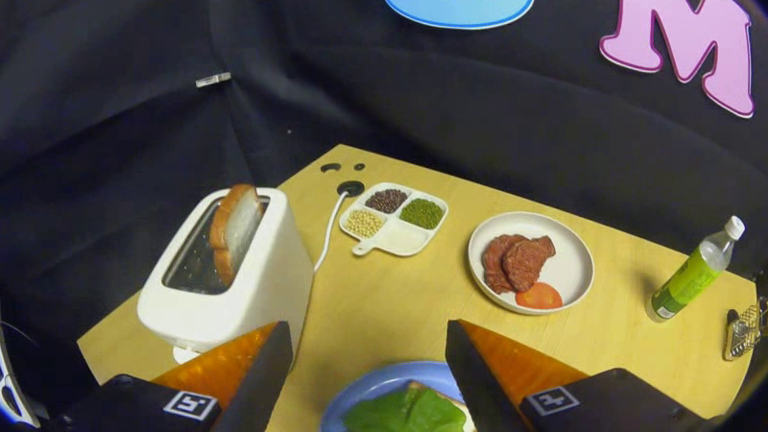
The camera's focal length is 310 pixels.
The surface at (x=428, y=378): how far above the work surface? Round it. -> 2 cm
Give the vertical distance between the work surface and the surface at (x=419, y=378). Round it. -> 2 cm
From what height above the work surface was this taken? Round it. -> 38 cm
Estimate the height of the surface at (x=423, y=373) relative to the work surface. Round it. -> 2 cm
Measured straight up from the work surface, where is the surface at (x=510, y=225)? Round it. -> 2 cm
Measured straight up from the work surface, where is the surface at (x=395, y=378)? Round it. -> 2 cm
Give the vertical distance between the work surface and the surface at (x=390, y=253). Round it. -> 0 cm
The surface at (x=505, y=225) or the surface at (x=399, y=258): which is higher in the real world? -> the surface at (x=505, y=225)
